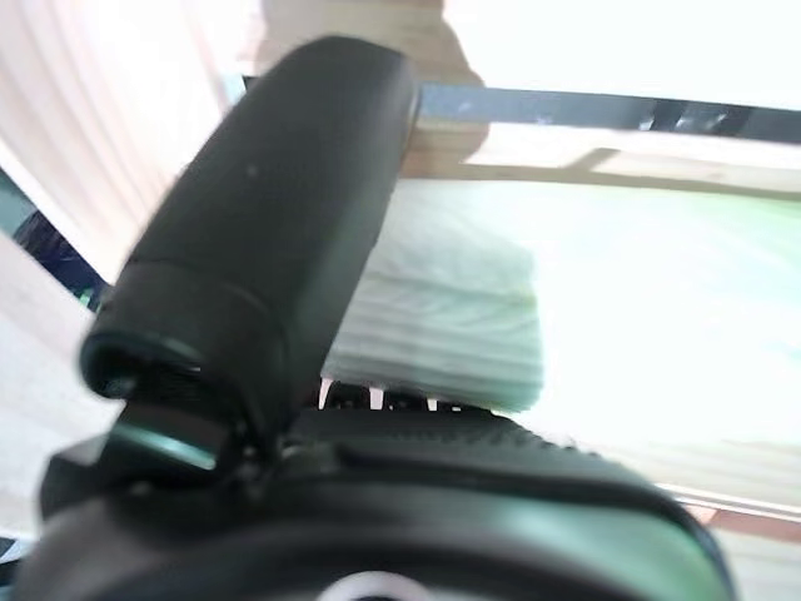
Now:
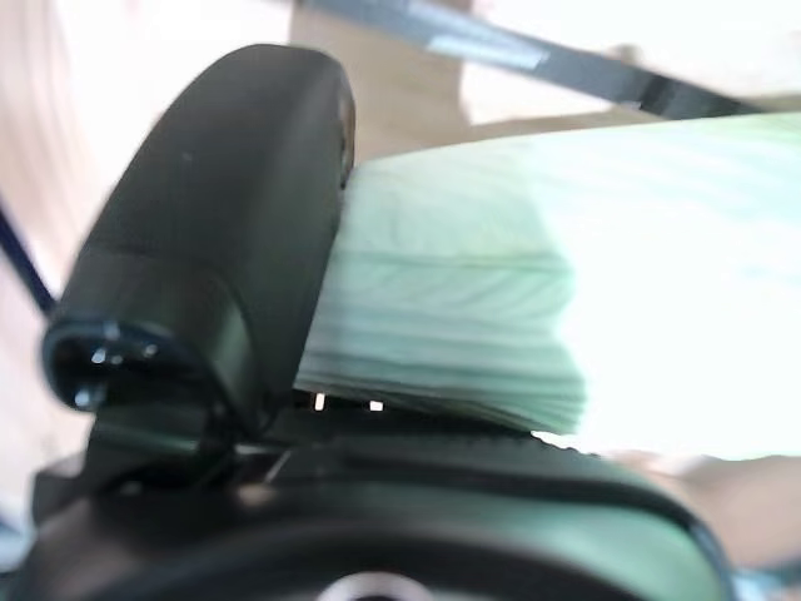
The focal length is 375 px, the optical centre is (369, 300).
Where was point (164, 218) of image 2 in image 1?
moved
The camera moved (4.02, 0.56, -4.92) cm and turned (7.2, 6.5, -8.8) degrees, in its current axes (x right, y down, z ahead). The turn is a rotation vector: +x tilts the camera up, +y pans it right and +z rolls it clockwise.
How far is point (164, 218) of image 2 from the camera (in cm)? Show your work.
In image 1: it moved, so can't triangulate
Depth ≈ 5.4 cm
